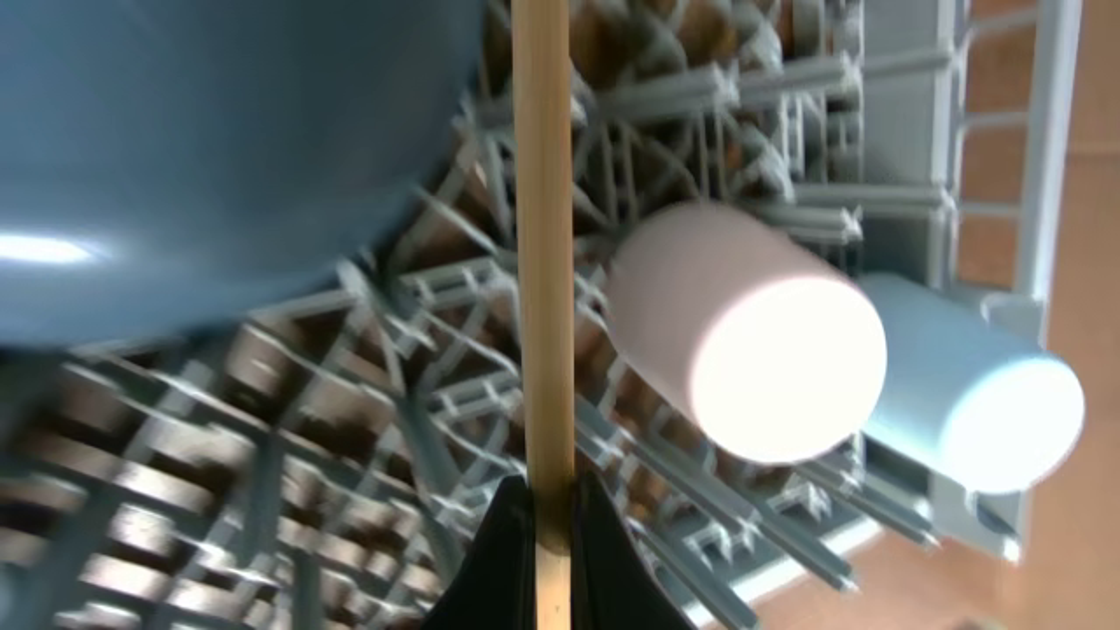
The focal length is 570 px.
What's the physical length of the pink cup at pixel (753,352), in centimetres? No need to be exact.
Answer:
10 cm
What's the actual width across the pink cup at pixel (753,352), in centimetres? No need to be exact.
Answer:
6 cm
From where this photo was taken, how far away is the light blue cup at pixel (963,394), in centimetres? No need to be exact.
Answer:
20 cm
